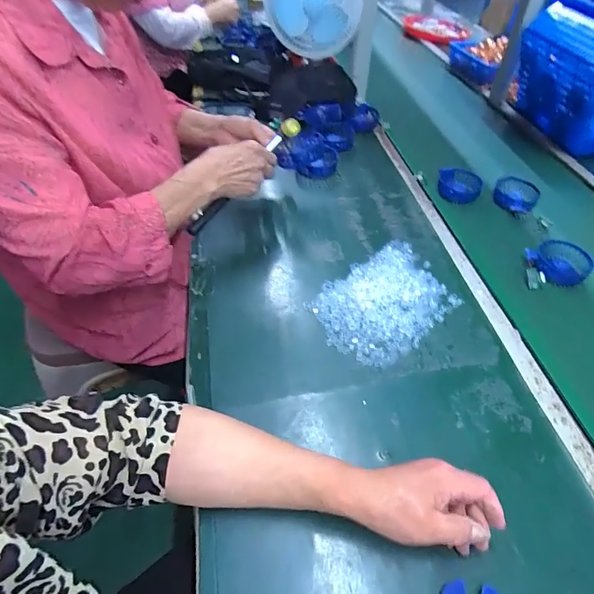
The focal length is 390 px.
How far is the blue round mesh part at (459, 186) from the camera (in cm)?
80.7
